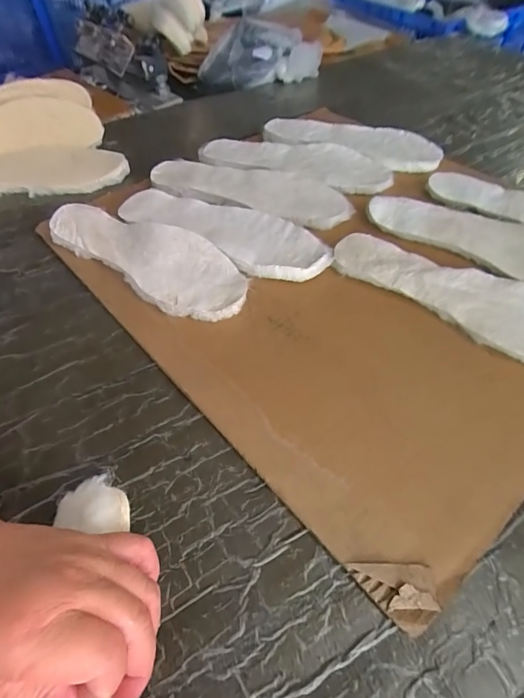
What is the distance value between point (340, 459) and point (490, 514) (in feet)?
0.373

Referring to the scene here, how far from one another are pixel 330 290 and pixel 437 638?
0.314 meters

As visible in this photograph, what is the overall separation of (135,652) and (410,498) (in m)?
0.210

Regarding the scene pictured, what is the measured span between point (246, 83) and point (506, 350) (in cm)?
71.9

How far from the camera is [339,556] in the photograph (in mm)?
282

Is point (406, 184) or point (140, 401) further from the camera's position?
point (406, 184)

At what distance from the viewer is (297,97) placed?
2.587 feet

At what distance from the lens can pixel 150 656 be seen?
8.06 inches

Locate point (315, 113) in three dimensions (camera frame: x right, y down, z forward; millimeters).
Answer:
(94, -419, 712)

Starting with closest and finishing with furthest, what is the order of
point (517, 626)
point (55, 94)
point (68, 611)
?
point (68, 611), point (517, 626), point (55, 94)

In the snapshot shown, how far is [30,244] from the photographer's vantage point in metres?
0.512

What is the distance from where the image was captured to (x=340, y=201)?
51.0 centimetres

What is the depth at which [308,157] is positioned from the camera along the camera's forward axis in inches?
23.18

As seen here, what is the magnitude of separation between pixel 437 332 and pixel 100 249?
38.6cm

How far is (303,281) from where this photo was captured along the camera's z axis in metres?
0.445

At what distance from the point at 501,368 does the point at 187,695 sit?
1.167 feet

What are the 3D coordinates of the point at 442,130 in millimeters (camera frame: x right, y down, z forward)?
(306, -371, 681)

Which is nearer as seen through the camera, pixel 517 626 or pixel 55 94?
pixel 517 626

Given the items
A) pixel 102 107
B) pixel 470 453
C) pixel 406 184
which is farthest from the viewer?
pixel 102 107

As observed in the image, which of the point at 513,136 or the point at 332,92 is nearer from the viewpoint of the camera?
the point at 513,136

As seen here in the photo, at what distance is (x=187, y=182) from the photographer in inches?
21.66

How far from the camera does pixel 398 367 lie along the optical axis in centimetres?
37.8

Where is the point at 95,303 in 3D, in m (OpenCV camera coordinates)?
(-0.187, -0.051, 0.450)
